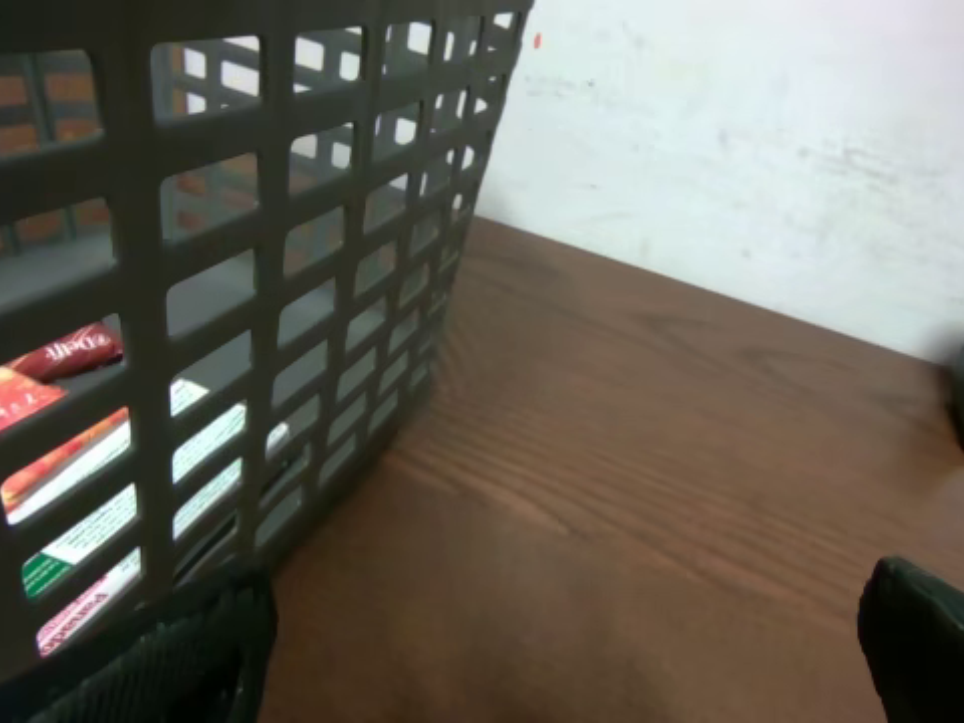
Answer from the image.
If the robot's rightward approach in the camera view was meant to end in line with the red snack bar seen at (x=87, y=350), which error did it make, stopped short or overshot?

overshot

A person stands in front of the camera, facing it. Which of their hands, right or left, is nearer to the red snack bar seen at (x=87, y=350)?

right

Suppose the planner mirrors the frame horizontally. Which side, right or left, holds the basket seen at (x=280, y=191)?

right

